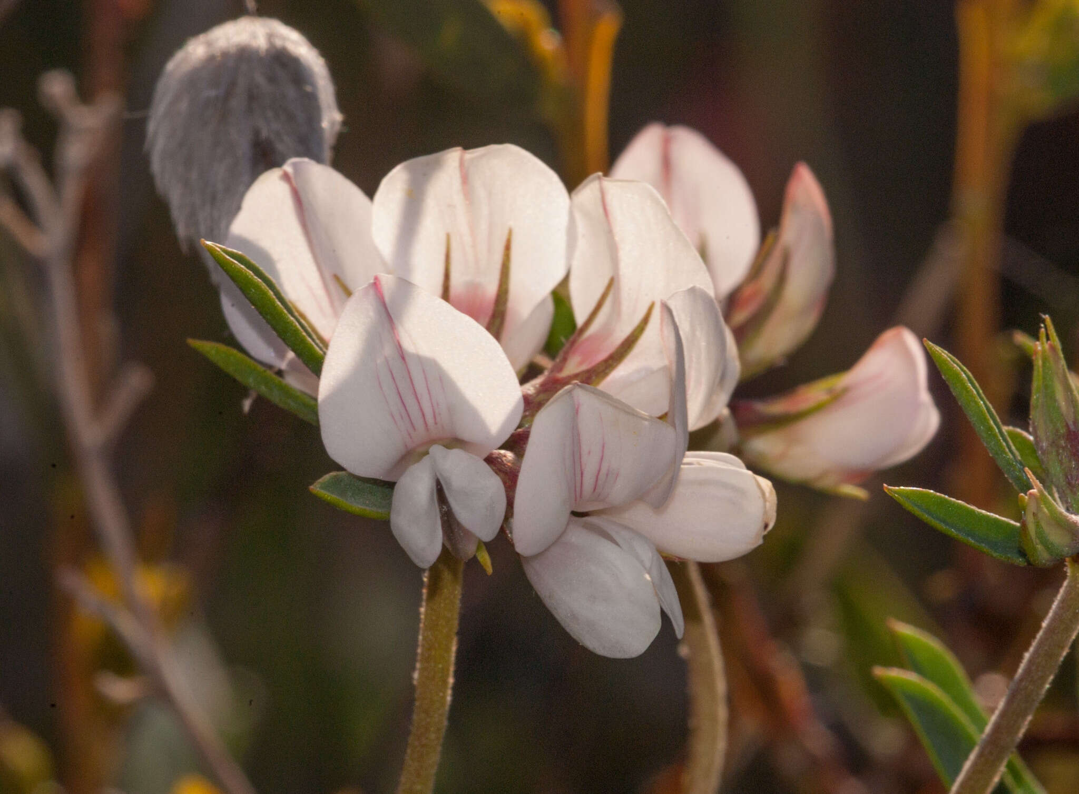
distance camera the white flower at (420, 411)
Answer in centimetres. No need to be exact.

Looks like 7 cm.

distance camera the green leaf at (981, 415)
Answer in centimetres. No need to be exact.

Looks like 7 cm.

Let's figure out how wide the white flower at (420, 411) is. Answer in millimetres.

Around 8 mm across.

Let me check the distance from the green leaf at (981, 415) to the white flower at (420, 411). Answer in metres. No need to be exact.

About 0.02 m, straight-line.

